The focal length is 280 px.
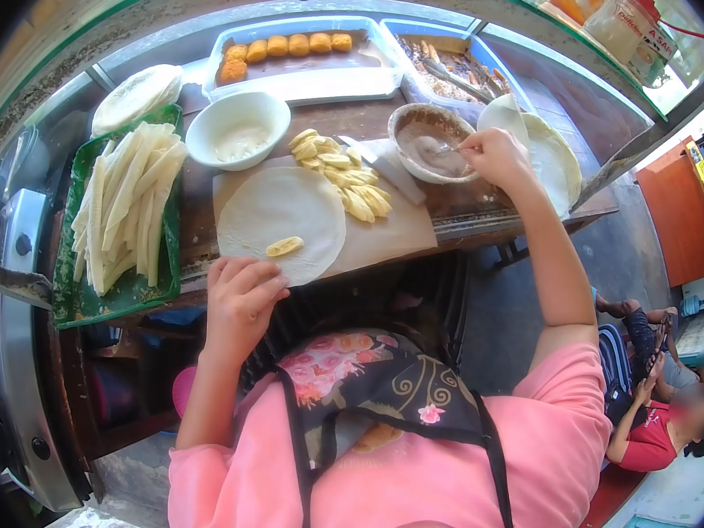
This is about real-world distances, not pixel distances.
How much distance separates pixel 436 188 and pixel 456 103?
19.4 centimetres

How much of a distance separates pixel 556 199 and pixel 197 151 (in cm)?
59.0

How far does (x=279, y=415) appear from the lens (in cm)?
23.9

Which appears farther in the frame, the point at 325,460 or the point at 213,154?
the point at 213,154

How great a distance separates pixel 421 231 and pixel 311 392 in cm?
25.6

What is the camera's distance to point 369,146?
406 millimetres

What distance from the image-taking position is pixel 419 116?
395 millimetres

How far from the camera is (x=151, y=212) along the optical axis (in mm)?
278

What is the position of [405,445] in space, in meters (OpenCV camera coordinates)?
(0.048, 0.167, 0.210)

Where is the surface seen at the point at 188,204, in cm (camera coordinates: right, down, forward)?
(-24.2, -8.8, 34.8)

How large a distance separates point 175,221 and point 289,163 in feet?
0.612

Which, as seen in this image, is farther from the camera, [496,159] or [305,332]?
[305,332]

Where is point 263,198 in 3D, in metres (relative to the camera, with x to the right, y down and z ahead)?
(-0.123, -0.090, 0.358)

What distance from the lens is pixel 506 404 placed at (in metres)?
0.220

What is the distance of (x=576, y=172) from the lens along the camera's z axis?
368 millimetres

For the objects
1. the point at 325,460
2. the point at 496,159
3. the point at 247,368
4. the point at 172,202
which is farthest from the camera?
the point at 247,368

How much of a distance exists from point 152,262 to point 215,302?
133mm

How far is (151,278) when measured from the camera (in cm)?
29.2

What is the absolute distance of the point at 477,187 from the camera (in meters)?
0.433

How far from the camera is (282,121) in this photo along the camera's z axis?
0.352 meters

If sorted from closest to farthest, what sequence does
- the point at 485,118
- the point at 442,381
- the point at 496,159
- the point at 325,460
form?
the point at 325,460 < the point at 442,381 < the point at 496,159 < the point at 485,118

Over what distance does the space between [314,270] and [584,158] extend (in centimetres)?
91.8
